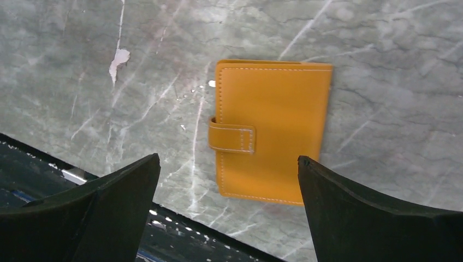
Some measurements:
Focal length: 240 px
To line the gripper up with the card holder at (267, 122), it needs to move 2.7 centimeters to the right.
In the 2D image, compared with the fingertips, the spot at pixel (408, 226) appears lower.
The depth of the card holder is 16.2 centimeters.
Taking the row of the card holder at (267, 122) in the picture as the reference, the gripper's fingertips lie below it.
